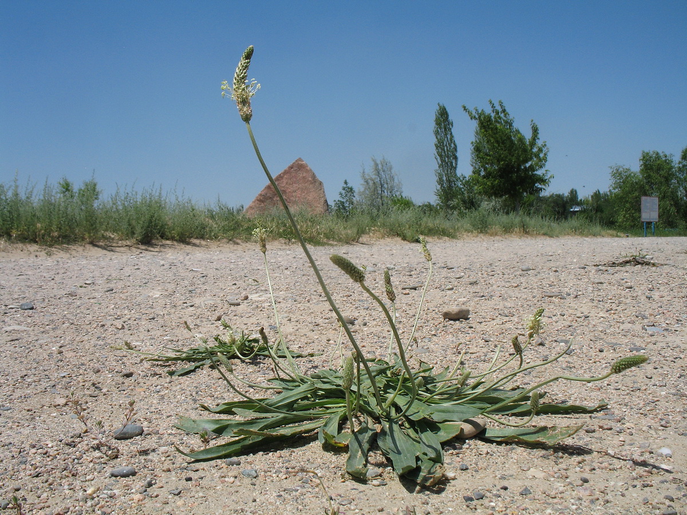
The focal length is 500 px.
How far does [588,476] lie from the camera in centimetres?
147

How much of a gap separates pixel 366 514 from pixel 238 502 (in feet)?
1.18

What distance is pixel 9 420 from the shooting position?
6.40 feet

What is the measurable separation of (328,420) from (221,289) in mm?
2494

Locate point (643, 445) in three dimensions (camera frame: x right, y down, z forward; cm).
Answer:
(99, 62, 165)

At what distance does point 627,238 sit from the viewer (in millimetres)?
10945

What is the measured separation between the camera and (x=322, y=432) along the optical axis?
1.68 meters

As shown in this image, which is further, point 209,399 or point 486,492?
point 209,399

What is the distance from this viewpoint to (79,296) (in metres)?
3.77

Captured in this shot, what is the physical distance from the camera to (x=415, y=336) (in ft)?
9.34

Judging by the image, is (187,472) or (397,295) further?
(397,295)

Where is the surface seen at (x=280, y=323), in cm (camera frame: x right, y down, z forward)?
(-40, 42, 320)

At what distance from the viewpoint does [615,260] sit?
4773mm

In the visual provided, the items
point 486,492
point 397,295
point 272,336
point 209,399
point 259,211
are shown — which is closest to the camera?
point 486,492

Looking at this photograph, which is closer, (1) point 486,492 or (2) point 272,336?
(1) point 486,492

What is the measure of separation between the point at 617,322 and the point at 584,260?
2.10 m

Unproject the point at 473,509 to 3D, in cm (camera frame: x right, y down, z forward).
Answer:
(35, 67, 134)

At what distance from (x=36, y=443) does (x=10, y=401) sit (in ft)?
1.72

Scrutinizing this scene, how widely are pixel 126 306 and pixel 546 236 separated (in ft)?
36.7

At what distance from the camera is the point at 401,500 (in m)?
1.38

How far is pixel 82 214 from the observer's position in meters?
6.95

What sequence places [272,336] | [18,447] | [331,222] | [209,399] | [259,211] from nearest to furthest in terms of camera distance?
1. [18,447]
2. [209,399]
3. [272,336]
4. [331,222]
5. [259,211]

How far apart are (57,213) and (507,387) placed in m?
6.59
